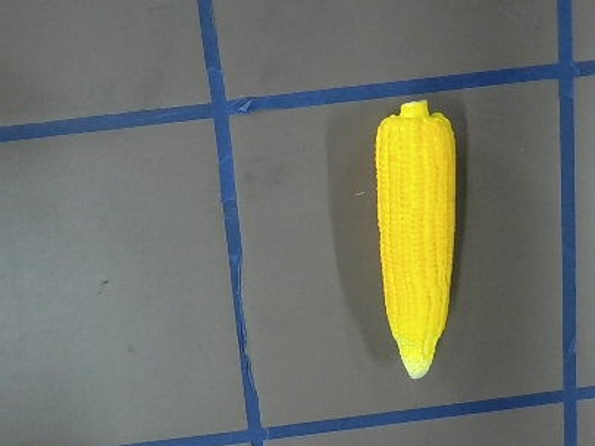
Euclidean distance pixel [469, 426] to pixel [102, 367] (metres): 0.28
depth at pixel [469, 426] (metres): 0.52
direct distance pixel [81, 436]–pixel [60, 194] (metres): 0.18
pixel [81, 436] depth value (metres): 0.49
viewer distance to pixel [116, 408] (metres): 0.48
